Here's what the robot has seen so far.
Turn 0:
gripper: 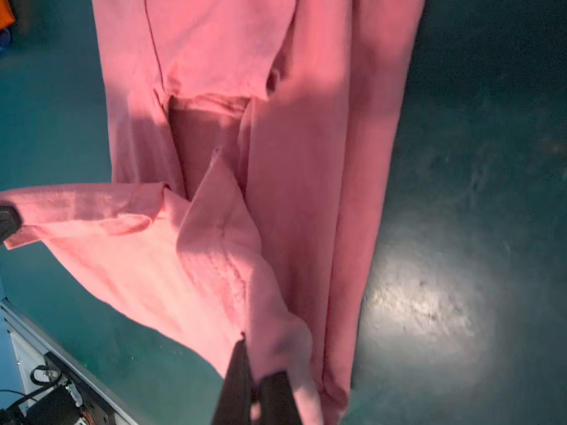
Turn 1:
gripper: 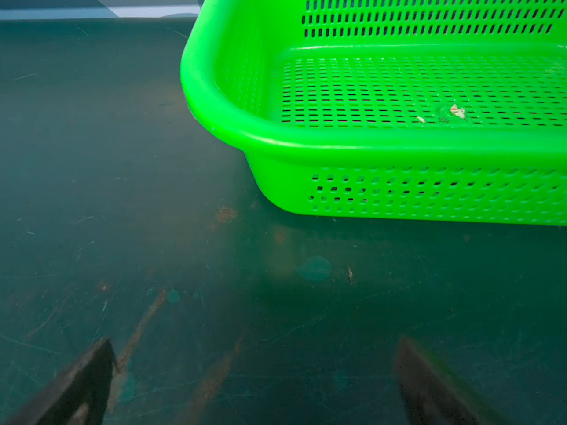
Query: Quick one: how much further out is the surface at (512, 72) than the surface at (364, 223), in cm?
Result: 8.7 cm
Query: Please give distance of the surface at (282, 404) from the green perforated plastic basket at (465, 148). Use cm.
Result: 13.1 cm
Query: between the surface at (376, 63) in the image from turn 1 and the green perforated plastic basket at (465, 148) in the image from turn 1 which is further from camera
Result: the surface at (376, 63) in the image from turn 1
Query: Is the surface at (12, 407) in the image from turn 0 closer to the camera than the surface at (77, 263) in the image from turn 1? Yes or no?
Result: no
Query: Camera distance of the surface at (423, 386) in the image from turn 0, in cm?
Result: 19.1 cm
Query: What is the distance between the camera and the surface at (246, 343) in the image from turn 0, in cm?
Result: 9.0 cm
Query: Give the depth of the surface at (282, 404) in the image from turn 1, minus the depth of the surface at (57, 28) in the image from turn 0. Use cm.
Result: -10.8 cm
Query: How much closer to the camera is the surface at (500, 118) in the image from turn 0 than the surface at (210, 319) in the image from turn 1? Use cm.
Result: 2.8 cm
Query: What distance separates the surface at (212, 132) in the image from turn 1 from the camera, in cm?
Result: 12.4 cm
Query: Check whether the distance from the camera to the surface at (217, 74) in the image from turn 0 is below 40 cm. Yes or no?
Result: yes
